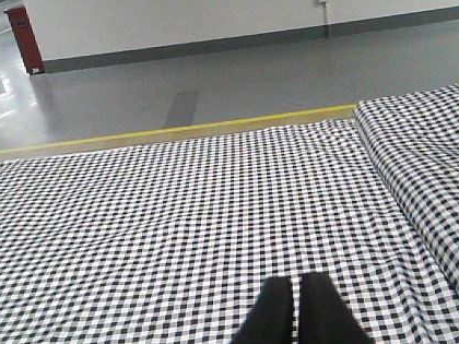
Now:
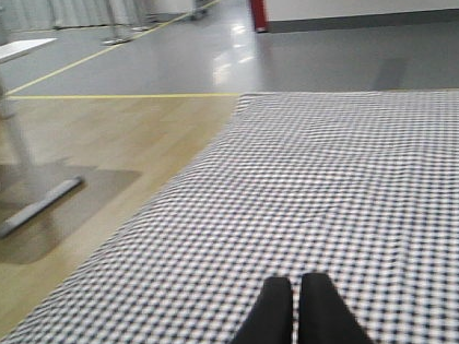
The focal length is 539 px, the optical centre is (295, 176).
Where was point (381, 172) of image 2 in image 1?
[137, 254]
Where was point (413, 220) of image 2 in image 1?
[167, 320]
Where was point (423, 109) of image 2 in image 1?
[192, 162]
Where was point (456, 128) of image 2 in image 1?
[224, 182]
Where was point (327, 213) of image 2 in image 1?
[59, 332]
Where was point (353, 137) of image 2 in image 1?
[108, 209]
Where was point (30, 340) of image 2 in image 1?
out of view
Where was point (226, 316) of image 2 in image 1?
out of view
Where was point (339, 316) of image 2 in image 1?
on the gripper
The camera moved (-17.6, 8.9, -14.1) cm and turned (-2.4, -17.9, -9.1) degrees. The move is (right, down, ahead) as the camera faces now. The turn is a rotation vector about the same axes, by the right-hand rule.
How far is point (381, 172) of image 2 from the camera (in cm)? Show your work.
Match in image 1: (137, 254)
Lens distortion: small
With the camera's turn undone = (137, 254) rotated by (2.4, 17.9, 9.1) degrees = (301, 216)
Disparity in x = 301 - 381 = -80 px
Pixels from centre = 301 - 295 = 6 px
Depth = (focal length × move right - pixels from centre × move ahead) / disparity = (539 × (-17.6) - 6 × (-14.1)) / (-80) = (-9486.4 - (-84.6)) / (-80) = -9401.8 / (-80) = 117.5 cm
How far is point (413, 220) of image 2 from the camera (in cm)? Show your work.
Match in image 1: (167, 320)
Lens distortion: small
With the camera's turn undone = (167, 320) rotated by (2.4, 17.9, 9.1) degrees = (319, 284)
Disparity in x = 319 - 413 = -94 px
Pixels from centre = 319 - 295 = 24 px
Depth = (focal length × move right - pixels from centre × move ahead) / disparity = (539 × (-17.6) - 24 × (-14.1)) / (-94) = (-9486.4 - (-338.4)) / (-94) = -9148 / (-94) = 97.3 cm
